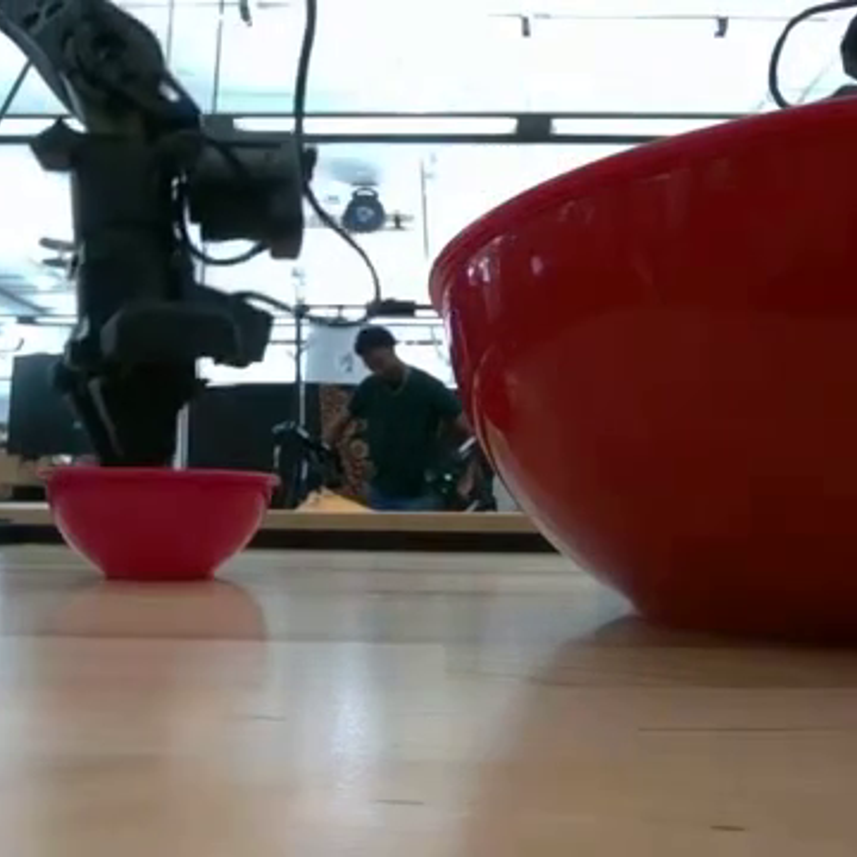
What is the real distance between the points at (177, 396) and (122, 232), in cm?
9.6
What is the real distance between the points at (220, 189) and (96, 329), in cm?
10.6
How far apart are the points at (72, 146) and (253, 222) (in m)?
0.10
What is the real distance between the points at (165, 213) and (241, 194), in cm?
4.5
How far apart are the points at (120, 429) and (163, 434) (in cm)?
2.4
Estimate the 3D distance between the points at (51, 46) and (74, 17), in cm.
2.2
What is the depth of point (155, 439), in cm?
42.8
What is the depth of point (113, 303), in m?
0.43
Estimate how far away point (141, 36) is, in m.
0.43
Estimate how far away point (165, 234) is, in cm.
44.5
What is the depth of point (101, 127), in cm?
46.3
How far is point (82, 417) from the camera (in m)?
0.46
